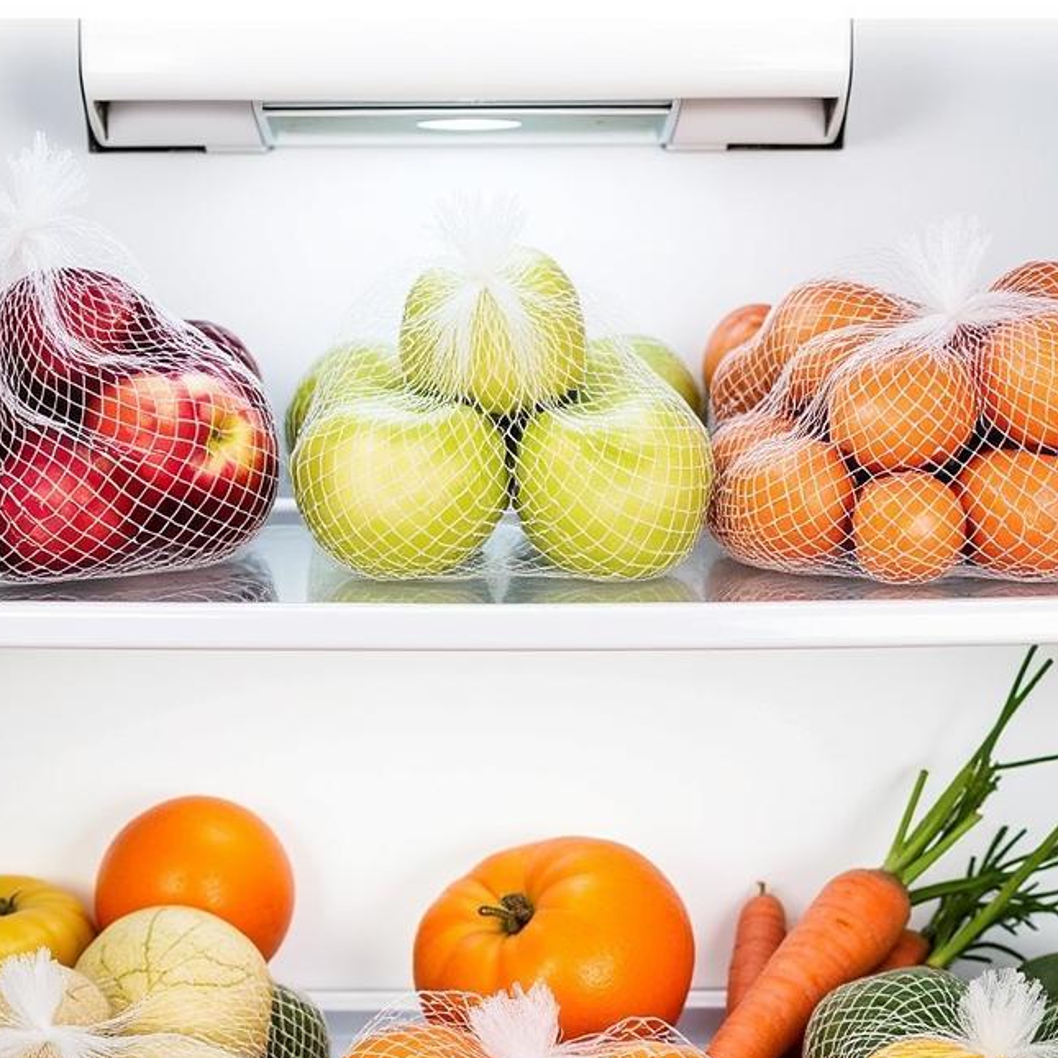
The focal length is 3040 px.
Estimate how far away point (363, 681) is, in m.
1.303
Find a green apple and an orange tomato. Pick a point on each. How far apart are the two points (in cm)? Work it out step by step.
Green apple: pixel (401, 483), depth ≈ 106.4 cm
Orange tomato: pixel (560, 934), depth ≈ 115.5 cm
Offset across the image ≈ 17.4 cm
Depth offset = 115.5 - 106.4 = 9.1 cm
Distance = √(offset across the image² + depth offset²) = √(17.4² + 9.1²) = 19.6 cm
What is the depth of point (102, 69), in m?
1.176
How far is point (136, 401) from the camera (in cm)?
107.5
